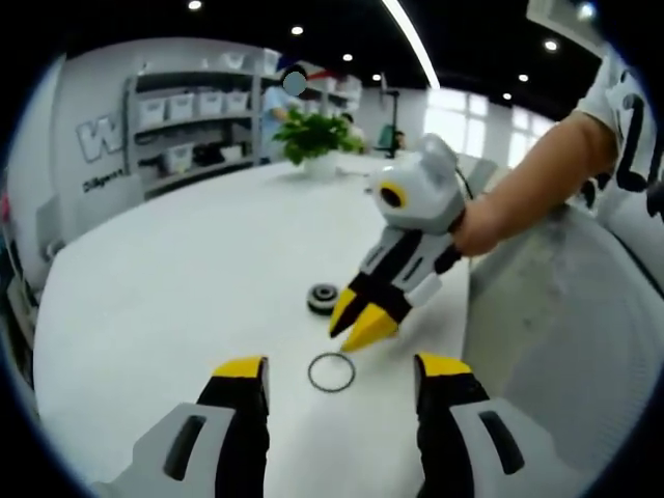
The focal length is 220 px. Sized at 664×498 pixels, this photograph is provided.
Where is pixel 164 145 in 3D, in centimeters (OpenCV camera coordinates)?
(-193.2, -123.0, 165.8)

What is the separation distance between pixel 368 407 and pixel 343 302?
0.102 metres

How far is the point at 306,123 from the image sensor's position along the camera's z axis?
0.765 meters

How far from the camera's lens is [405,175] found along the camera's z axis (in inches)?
6.27

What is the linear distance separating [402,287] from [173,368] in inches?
9.52

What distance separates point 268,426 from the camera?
0.440 feet

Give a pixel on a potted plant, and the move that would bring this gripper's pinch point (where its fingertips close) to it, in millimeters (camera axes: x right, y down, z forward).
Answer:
(316, 136), offset (-85, -525, 654)

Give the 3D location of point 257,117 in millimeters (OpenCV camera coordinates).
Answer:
(-894, -1546, 2001)

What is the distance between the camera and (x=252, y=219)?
50.3 cm

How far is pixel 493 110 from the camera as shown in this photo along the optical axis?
10.547 feet

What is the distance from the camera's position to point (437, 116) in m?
3.986

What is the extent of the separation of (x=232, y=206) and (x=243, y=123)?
2537 millimetres

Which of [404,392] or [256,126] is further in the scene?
[256,126]

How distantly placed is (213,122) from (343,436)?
9.408ft

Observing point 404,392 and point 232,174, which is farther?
point 232,174

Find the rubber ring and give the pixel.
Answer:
(330,371)

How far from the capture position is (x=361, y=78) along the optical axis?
4.146 metres

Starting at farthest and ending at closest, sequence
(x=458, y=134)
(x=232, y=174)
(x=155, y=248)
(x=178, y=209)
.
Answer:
(x=458, y=134) → (x=232, y=174) → (x=178, y=209) → (x=155, y=248)

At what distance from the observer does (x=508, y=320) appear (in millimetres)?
218
